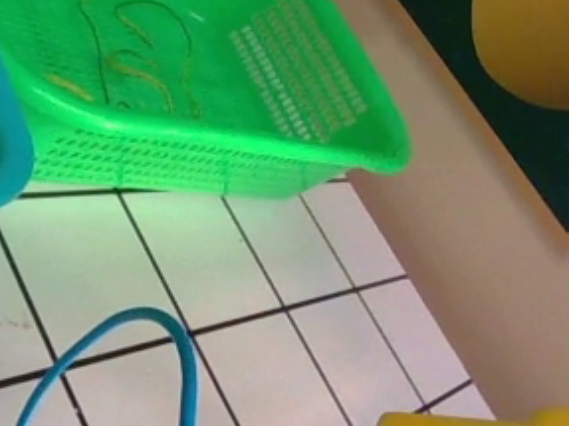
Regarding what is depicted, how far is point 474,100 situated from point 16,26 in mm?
419

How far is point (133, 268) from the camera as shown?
1.464ft

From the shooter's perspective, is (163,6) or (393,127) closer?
(393,127)

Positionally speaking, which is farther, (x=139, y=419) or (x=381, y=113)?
(x=381, y=113)

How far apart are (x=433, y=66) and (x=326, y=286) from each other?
270 millimetres

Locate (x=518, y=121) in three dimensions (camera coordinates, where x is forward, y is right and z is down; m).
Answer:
(0.715, 0.199, -0.078)

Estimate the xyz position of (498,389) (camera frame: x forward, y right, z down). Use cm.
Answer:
(72.6, 18.7, 15.7)

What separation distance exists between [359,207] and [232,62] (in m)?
0.168

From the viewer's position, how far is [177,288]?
465mm

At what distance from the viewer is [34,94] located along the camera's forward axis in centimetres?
31.9

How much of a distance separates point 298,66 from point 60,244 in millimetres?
297

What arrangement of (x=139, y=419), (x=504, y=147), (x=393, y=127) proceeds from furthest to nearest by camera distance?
(x=504, y=147) → (x=393, y=127) → (x=139, y=419)

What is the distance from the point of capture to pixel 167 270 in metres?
0.467

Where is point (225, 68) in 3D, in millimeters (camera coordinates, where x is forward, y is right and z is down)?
(661, -51, -121)

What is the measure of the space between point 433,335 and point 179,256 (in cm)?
27.1

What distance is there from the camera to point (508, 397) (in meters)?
0.722

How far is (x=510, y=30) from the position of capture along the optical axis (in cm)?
71.5

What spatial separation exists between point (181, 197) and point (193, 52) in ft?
0.553

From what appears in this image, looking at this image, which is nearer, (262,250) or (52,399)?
(52,399)

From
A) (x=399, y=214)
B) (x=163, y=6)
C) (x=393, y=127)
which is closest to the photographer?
(x=393, y=127)

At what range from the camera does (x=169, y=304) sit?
0.452 meters

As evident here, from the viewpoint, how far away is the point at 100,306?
1.344 feet

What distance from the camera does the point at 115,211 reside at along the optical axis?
46.3 cm
